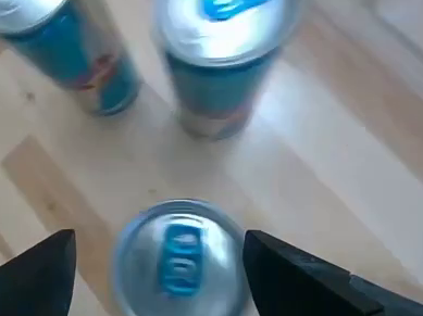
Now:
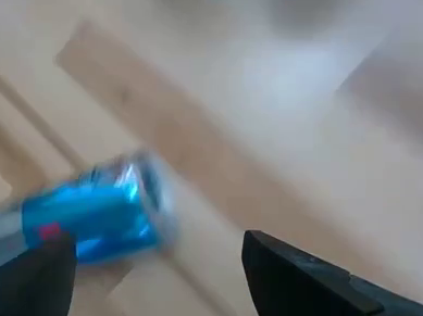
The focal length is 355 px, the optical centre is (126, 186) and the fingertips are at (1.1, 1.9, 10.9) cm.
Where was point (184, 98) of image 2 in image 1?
[96, 218]
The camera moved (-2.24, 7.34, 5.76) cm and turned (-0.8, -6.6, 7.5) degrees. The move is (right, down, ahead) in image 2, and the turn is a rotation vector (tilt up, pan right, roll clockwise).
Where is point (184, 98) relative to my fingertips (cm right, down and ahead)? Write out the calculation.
Same point in image 1: (96, 218)
Lens distortion: small
Without the rotation = (96, 218) rotated by (0.8, 6.6, -7.5) degrees = (141, 214)
Parallax in y = 214 - 98 = 116 px
Pixels from centre = 214 - 186 = 28 px
Depth = (focal length × move down - pixels from centre × move ahead) / parallax = (355 × 7.34 - 28 × 5.76) / 116 = (2605.7 - 161.28) / 116 = 2444.42 / 116 = 21.1 cm
Right of the camera = (x - centre x) × depth / focal length = (184 - 126) × 21.1 / 355 = 3.4 cm
Down from the camera = (y - centre y) × depth / focal length = (98 - 186) × 21.1 / 355 = -5.2 cm
Offset = (right, down, depth) - fingertips = (3.4, -5.2, 21.1) - (1.1, 1.9, 10.9) = (2.3, -7.1, 10.2) cm
Would the fingertips close on that exact spot? no
